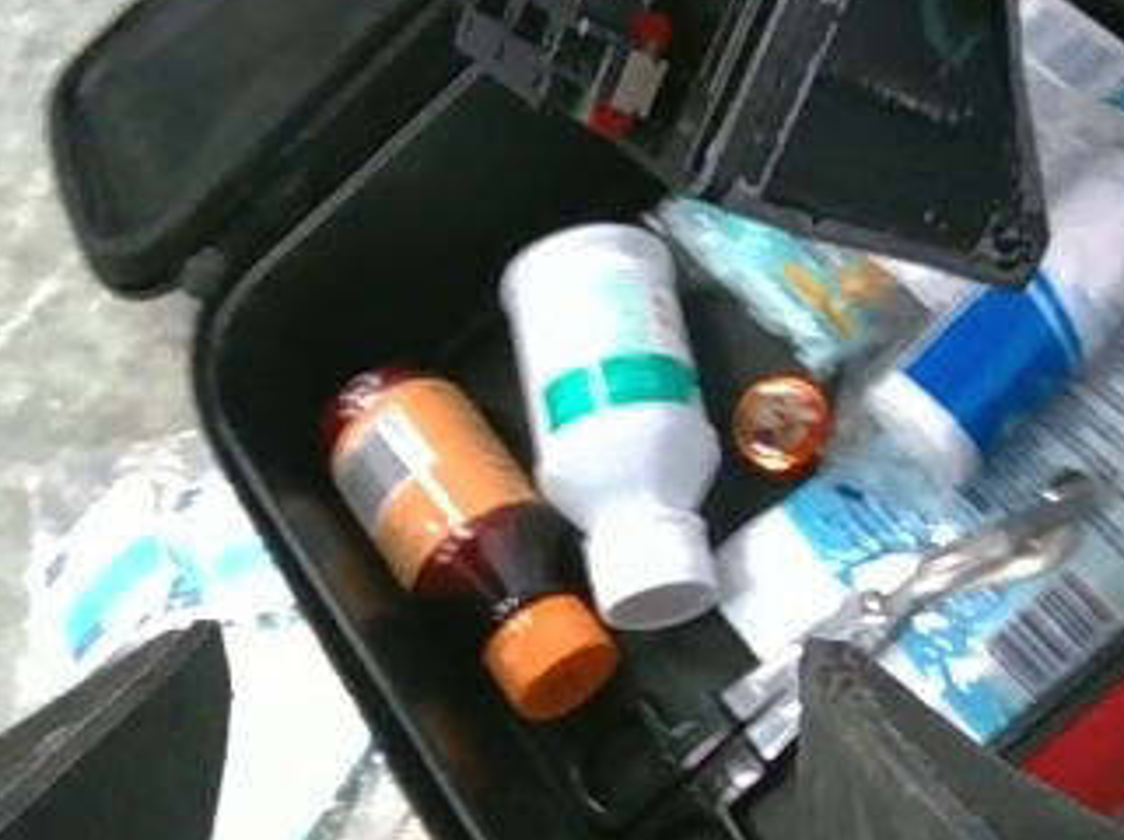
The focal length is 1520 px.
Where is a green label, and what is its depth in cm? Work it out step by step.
Location: (639, 376)
Edges: (545, 401), (692, 370)
Span in pixels = sqrt((692 - 545)^2 + (401 - 370)^2) = 150 px
Physical span ≈ 3.7 cm
Depth = focal length * physical span / span in pixels = 1520 * 3.7 / 150 = 37.5 cm
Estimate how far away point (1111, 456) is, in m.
0.342
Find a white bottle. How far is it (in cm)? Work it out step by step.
Location: (590, 285)
Edges: (581, 229), (660, 627)
Span in pixels = sqrt((660 - 581)^2 + (627 - 229)^2) = 406 px
Physical span ≈ 10.4 cm
Depth = focal length * physical span / span in pixels = 1520 * 10.4 / 406 = 38.9 cm
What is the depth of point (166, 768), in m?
0.128
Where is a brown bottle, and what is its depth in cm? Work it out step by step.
Location: (474, 540)
Edges: (350, 383), (594, 694)
Span in pixels = sqrt((594 - 350)^2 + (694 - 383)^2) = 395 px
Physical span ≈ 10.5 cm
Depth = focal length * physical span / span in pixels = 1520 * 10.5 / 395 = 40.4 cm
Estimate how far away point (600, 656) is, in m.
0.372
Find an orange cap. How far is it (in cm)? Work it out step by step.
Location: (547, 656)
Edges: (506, 690), (596, 622)
Span in pixels = sqrt((596 - 506)^2 + (690 - 622)^2) = 113 px
Physical span ≈ 2.7 cm
Depth = focal length * physical span / span in pixels = 1520 * 2.7 / 113 = 36.3 cm
